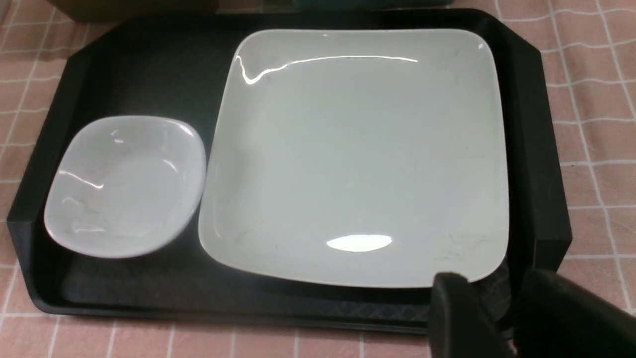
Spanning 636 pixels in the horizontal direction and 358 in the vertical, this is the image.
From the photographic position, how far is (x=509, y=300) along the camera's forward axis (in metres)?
0.334

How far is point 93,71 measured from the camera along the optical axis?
1.397 ft

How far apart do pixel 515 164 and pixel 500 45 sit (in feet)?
0.399

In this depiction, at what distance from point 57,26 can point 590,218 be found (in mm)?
558

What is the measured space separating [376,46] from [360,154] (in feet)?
0.367

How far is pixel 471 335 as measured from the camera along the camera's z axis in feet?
0.270

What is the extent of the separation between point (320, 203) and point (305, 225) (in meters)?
0.022

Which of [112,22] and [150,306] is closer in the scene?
[150,306]

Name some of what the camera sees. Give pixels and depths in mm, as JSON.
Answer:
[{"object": "large black diamond-textured plastic tray", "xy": [44, 149], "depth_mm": 380}]

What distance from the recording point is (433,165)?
375 millimetres

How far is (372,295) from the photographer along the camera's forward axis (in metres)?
0.342

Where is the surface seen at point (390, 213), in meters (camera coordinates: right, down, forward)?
(0.051, 0.021, 0.361)

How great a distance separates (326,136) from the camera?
39.6 centimetres

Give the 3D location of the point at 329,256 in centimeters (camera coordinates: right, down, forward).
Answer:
(0.2, 5.4, 34.7)

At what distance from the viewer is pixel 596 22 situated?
43.2 cm

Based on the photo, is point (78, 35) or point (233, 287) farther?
point (78, 35)

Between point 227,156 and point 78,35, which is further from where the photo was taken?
point 78,35

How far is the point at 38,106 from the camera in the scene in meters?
0.449
